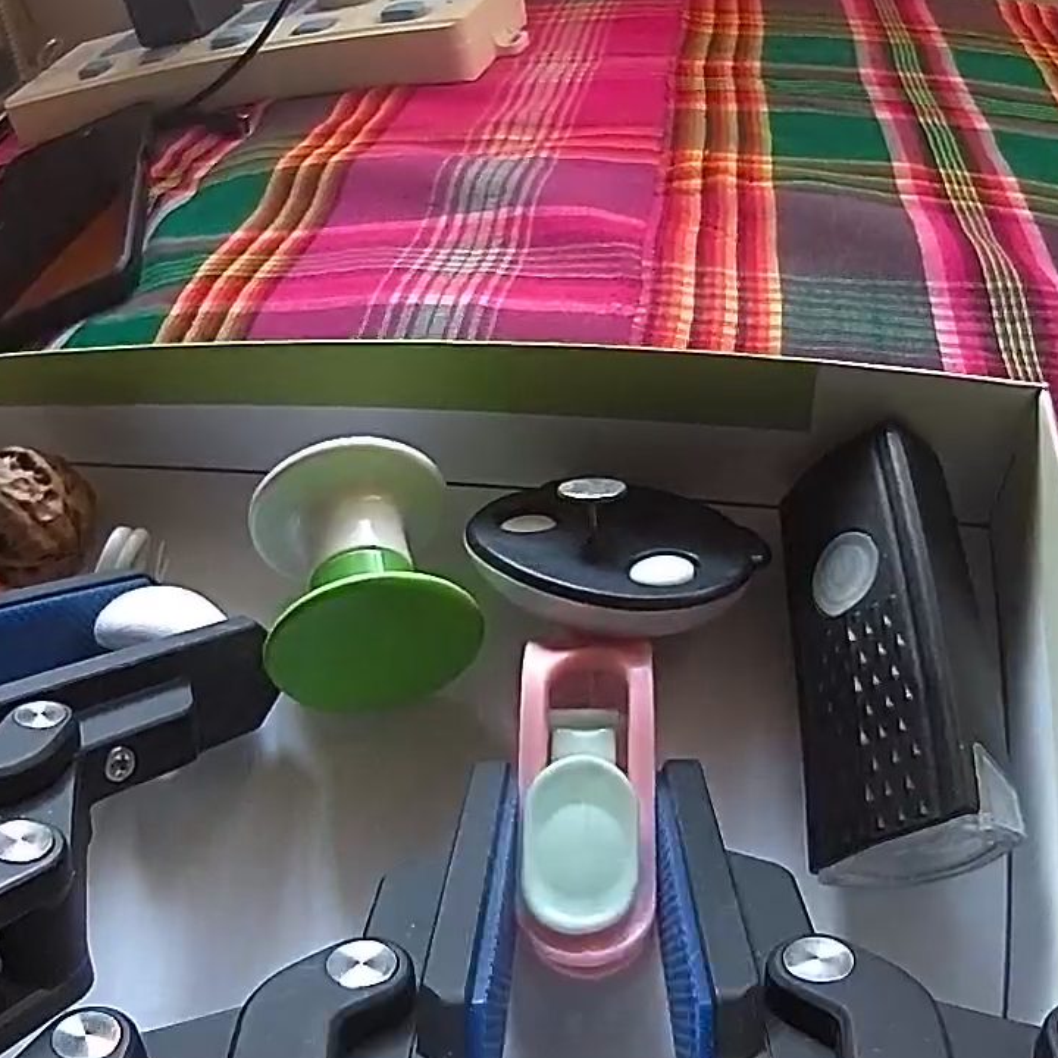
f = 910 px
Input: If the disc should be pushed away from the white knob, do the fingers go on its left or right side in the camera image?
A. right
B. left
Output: B
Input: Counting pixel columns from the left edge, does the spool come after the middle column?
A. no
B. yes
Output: A
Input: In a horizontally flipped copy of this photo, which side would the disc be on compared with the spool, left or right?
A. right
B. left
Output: B
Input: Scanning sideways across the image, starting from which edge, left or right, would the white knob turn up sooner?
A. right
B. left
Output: B
